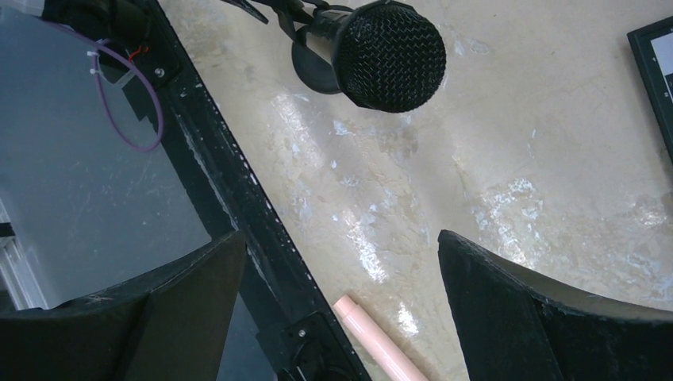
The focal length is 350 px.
the on-screen vertical direction for getting the microphone seen at (367,49) to the pink tube seen at (377,344) is down
The gripper is, relative to the pink tube seen at (377,344) in this image, on the left.
Horizontally, the microphone seen at (367,49) falls on this side of the gripper in the photo: right
toward the pink tube seen at (377,344), the camera-relative depth direction for the microphone seen at (367,49): farther
